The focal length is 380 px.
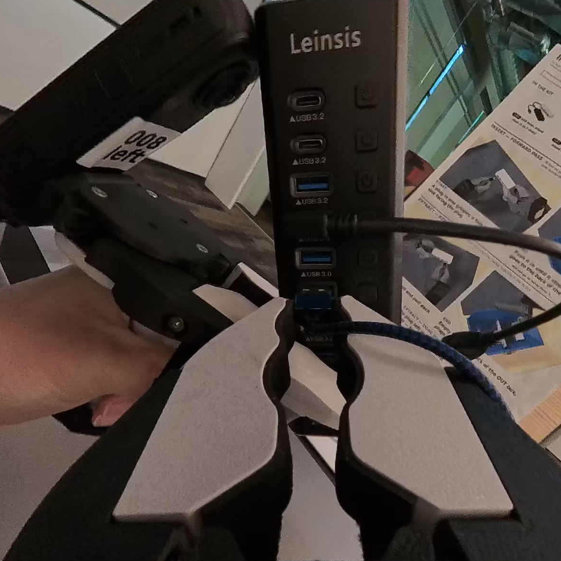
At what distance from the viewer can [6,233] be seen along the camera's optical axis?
0.470 m

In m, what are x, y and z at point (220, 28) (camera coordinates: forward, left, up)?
(0.136, 0.018, 0.078)

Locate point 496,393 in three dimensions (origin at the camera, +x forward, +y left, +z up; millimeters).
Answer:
(84, -52, -27)

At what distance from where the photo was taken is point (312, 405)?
14.4 cm

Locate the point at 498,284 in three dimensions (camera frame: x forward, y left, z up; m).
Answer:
(0.430, -0.258, -0.007)

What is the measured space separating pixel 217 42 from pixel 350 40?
4.4 centimetres

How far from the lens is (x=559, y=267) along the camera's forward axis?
406 mm

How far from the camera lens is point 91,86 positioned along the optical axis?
0.478 ft

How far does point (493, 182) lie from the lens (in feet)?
1.522

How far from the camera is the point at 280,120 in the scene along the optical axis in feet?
0.484

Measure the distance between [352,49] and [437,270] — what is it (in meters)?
0.374

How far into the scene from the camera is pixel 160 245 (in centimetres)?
15.1

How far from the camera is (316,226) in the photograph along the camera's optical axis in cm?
15.2

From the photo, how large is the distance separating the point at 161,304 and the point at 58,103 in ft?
0.258

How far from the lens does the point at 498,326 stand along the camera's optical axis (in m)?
0.416
